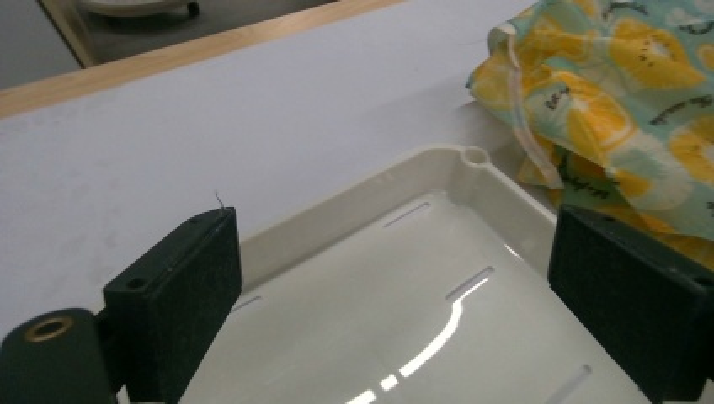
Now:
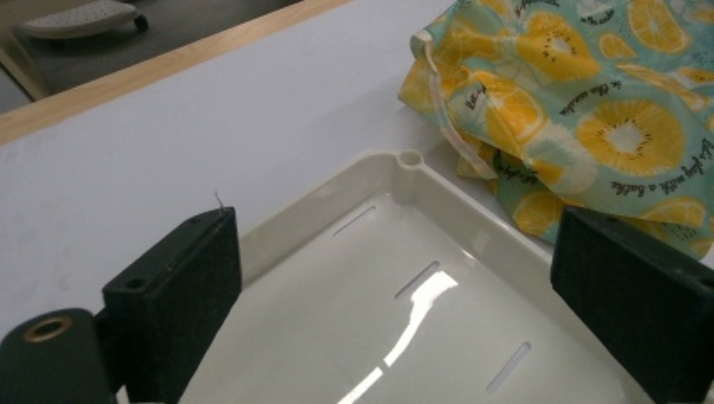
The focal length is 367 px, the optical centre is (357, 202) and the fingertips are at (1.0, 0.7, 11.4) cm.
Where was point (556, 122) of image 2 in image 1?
[646, 131]
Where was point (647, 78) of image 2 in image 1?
out of view
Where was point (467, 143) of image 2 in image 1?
[539, 146]
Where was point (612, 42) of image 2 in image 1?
[711, 55]
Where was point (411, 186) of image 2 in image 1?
[472, 185]
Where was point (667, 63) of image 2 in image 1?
out of view
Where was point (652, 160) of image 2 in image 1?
out of view
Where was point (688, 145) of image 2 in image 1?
out of view
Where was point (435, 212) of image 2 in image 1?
[494, 216]
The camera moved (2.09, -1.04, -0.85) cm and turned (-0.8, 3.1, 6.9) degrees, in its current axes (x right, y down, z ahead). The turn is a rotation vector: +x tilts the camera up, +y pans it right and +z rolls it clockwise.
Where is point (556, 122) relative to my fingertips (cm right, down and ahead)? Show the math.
Same point in image 1: (646, 131)
Lens distortion: small
Without the rotation = (646, 131) rotated by (0.8, -3.1, -6.9) degrees = (606, 97)
Shift in x = 606 - 556 = 50 px
Pixels from centre = 606 - 357 = 249 px
Depth = (focal length * move right - pixels from centre * move ahead) / shift = (367 * 2.09 - 249 * (-0.85)) / 50 = (767.03 - (-211.65)) / 50 = 978.68 / 50 = 19.6 cm
Right of the camera = (x - centre x) * depth / focal length = (556 - 357) * 19.6 / 367 = 10.6 cm
Down from the camera = (y - centre y) * depth / focal length = (122 - 202) * 19.6 / 367 = -4.3 cm
From the fingertips = (right, down, depth) - fingertips = (10.6, -4.3, 19.6) - (1.0, 0.7, 11.4) = (9.6, -5.0, 8.2) cm
Between the fingers? no
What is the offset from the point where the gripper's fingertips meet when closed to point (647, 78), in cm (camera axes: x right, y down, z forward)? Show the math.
Same point in image 1: out of view, so can't triangulate
Depth by eye: about 18.6 cm
Right of the camera: about 14.9 cm
Down from the camera: about -6.4 cm
From the fingertips = (right, down, depth) - fingertips = (14.9, -6.4, 18.6) - (1.0, 0.7, 11.4) = (13.9, -7.1, 7.2) cm
Between the fingers? no
